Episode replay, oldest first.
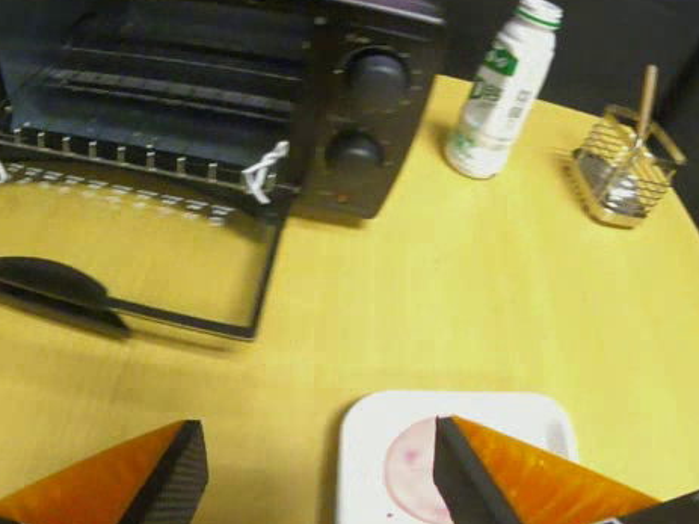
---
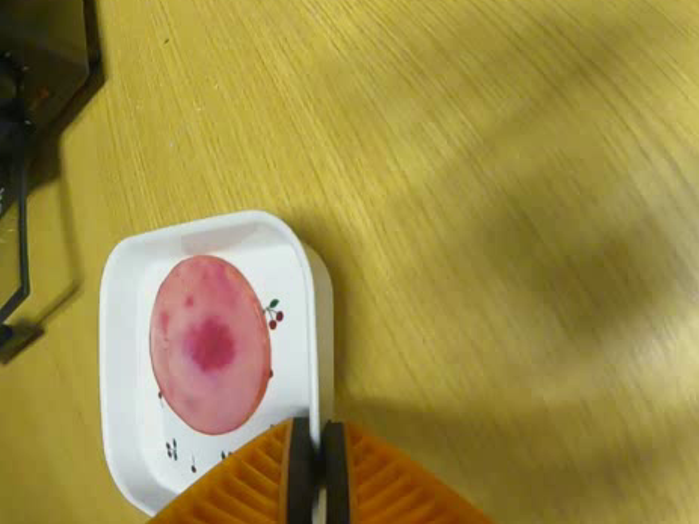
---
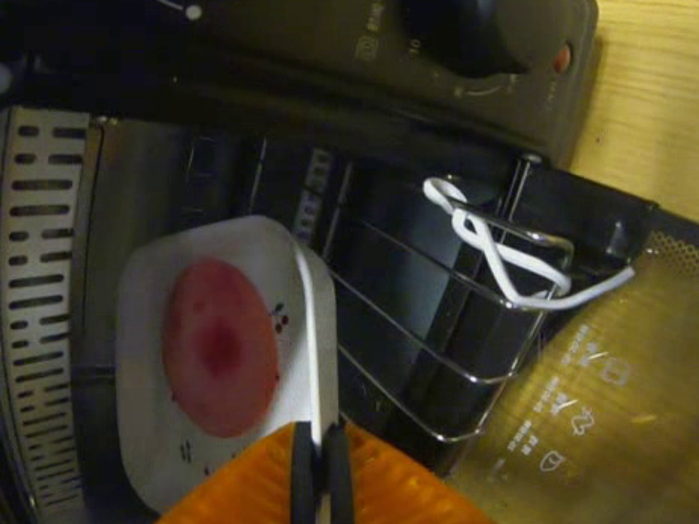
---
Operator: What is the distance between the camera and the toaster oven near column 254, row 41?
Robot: about 3.0 in
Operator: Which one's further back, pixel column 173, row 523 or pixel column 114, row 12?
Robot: pixel column 173, row 523
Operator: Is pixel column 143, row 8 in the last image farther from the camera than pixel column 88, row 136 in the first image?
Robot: nope
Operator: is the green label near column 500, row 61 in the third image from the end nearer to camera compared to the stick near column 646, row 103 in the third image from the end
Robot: yep
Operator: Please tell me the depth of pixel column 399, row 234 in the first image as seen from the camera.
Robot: about 15.5 in
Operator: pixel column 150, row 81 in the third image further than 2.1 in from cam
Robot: yep
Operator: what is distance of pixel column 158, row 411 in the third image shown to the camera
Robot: about 8.4 in
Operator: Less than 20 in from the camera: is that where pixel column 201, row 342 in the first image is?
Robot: yep
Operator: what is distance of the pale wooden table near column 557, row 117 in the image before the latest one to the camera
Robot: about 6.2 in
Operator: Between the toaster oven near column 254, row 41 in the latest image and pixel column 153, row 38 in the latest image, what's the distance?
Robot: about 0.7 in
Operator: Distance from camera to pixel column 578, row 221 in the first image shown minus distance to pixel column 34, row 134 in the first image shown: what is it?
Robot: about 5.9 in
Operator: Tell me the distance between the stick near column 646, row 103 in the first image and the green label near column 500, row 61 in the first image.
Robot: about 7.9 in
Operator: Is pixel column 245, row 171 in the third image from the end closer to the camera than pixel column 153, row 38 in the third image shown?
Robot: nope
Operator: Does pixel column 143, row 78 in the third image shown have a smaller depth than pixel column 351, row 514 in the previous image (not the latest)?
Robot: yep
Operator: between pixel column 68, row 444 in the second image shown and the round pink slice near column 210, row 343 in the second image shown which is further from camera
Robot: pixel column 68, row 444 in the second image shown
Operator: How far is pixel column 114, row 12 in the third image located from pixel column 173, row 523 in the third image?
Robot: about 4.5 in
